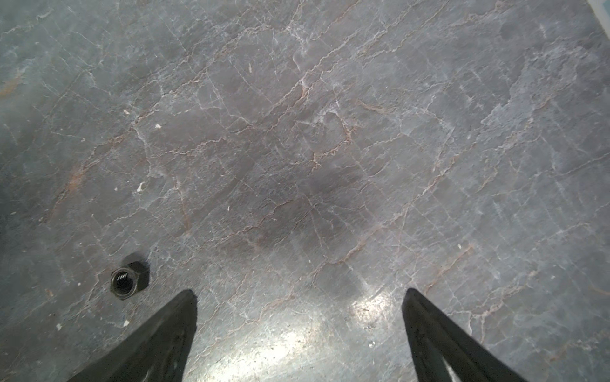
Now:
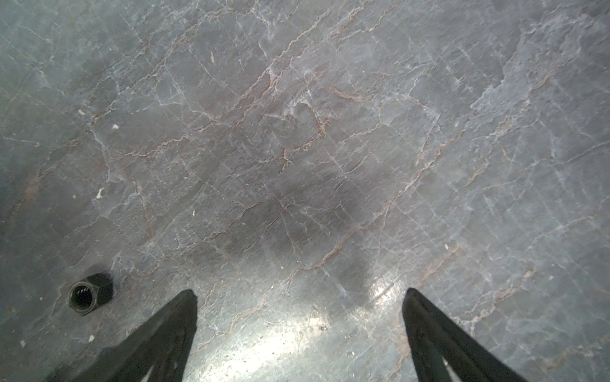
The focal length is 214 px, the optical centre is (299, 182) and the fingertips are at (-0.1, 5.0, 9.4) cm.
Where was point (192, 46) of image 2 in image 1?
[232, 57]
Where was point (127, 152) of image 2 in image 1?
[168, 150]
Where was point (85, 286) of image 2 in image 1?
[126, 272]
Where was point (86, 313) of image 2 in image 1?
[125, 298]
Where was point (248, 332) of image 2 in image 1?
[276, 321]
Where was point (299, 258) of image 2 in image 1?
[325, 253]
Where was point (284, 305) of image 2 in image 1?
[311, 296]
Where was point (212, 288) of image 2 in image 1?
[243, 278]
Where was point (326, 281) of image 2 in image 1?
[350, 275]
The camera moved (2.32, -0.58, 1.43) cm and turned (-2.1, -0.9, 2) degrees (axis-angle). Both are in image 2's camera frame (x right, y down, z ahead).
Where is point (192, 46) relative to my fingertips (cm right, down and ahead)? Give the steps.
Same point in image 1: (232, 57)
Lens distortion: small
Corrected for the turn = (232, 57) rotated by (2.1, 0.9, -2) degrees = (230, 49)
Disparity in x = 230 - 192 = 38 px
Pixels from centre = 230 - 299 = -69 px
Depth = (focal length · move right - pixels from centre · move ahead) / disparity = (214 · 2.32 - (-69) · 1.43) / 38 = (496.48 - (-98.67)) / 38 = 595.15 / 38 = 15.7 cm
Right of the camera ≈ -7.9 cm
Down from the camera ≈ -9.4 cm
From the fingertips = (right, down, depth) - fingertips = (-7.9, -9.4, 15.7) - (-0.1, 5.0, 9.4) = (-7.8, -14.4, 6.3) cm
Between the fingers? no
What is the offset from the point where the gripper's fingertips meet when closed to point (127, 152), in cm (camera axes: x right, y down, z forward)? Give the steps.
Same point in image 1: (168, 150)
Lens distortion: small
Corrected for the turn = (168, 150) rotated by (2.1, 0.9, -2) degrees = (171, 147)
Disparity in x = 171 - 127 = 44 px
Pixels from centre = 171 - 299 = -128 px
Depth = (focal length · move right - pixels from centre · move ahead) / disparity = (214 · 2.32 - (-128) · 1.43) / 44 = (496.48 - (-183.04)) / 44 = 679.52 / 44 = 15.4 cm
Right of the camera ≈ -12.4 cm
Down from the camera ≈ -2.0 cm
From the fingertips = (right, down, depth) - fingertips = (-12.4, -2.0, 15.4) - (-0.1, 5.0, 9.4) = (-12.3, -7.0, 6.0) cm
Between the fingers? no
